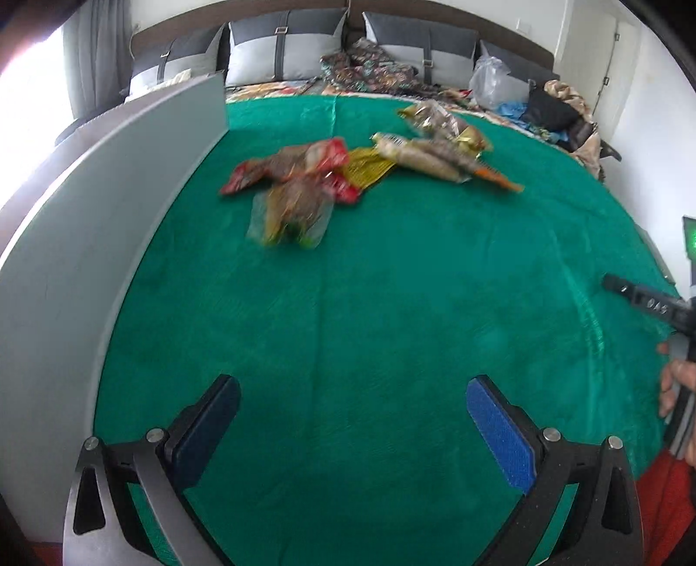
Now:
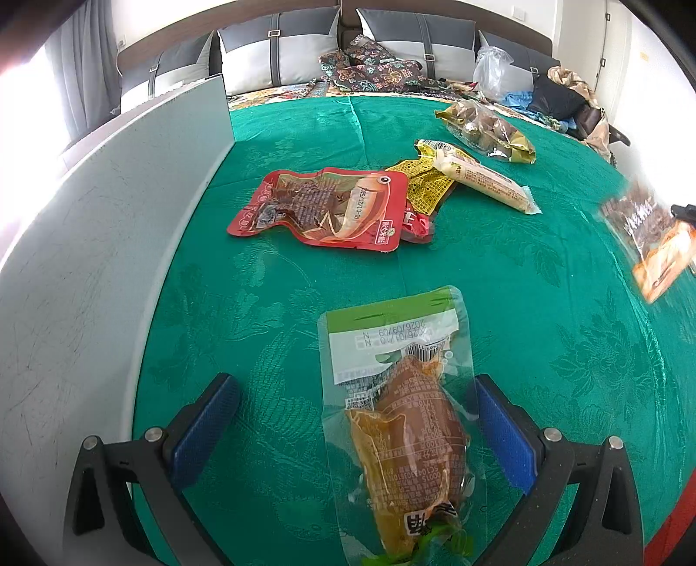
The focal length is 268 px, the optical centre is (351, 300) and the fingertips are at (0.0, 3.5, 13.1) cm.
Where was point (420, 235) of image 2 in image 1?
[348, 200]
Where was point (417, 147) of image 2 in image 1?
[372, 138]
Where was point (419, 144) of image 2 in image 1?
[374, 136]
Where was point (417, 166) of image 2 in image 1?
[365, 152]
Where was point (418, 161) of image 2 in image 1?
[368, 149]
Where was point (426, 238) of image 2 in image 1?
[353, 202]
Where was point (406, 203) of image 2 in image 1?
[341, 177]
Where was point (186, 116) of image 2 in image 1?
[187, 109]
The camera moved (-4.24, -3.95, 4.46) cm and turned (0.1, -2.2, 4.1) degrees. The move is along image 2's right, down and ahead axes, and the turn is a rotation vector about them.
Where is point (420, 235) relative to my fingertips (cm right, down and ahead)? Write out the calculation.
Match in image 1: (348, 200)
Lens distortion: small
With the camera's turn undone = (348, 200) rotated by (-0.1, 2.2, -4.1) degrees = (351, 201)
Parallax in x = 351 - 420 = -69 px
Pixels from centre = 351 - 351 = 0 px
Depth = (focal length · move right - pixels from centre · move ahead) / parallax = (268 · (-4.24) - 0 · 4.46) / (-69) = (-1136.32 - 0) / (-69) = -1136.32 / (-69) = 16.5 cm
Right of the camera ≈ 4.4 cm
Down from the camera ≈ -4.2 cm
Offset = (right, down, depth) - fingertips = (4.4, -4.2, 16.5) - (0.0, 3.5, 13.1) = (4.4, -7.7, 3.4) cm
Between the fingers? no
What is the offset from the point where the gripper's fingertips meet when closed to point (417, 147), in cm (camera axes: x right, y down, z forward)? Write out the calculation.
Match in image 1: (372, 138)
Lens distortion: too large to triangulate
Depth by eye ≈ 22.8 cm
Right of the camera ≈ 6.5 cm
Down from the camera ≈ -15.1 cm
Offset = (right, down, depth) - fingertips = (6.5, -15.1, 22.8) - (0.0, 3.5, 13.1) = (6.5, -18.6, 9.7) cm
Between the fingers? no
